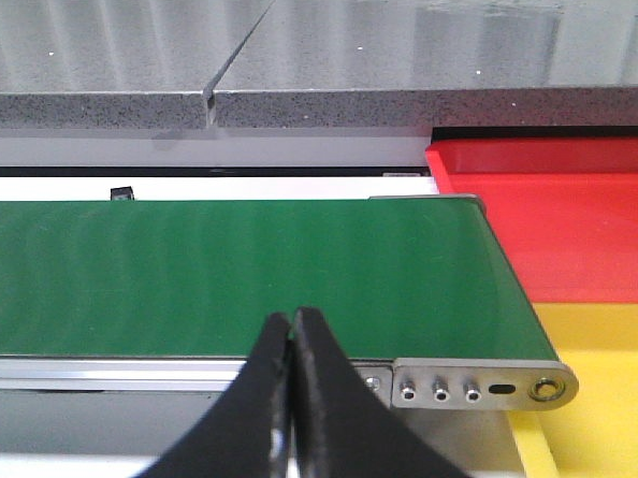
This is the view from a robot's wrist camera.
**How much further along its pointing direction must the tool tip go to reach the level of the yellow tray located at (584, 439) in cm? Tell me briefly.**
12.0cm from the fingertips.

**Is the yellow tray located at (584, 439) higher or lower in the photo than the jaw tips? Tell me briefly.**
In the photo, the yellow tray located at (584, 439) appears lower than the jaw tips.

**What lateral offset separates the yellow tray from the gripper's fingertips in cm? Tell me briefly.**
My estimate is 14.9cm right.

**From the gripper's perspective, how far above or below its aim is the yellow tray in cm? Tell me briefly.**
That's 13.9cm down, gripper frame.

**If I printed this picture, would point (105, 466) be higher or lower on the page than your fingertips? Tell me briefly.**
Point (105, 466) is lower in the picture.

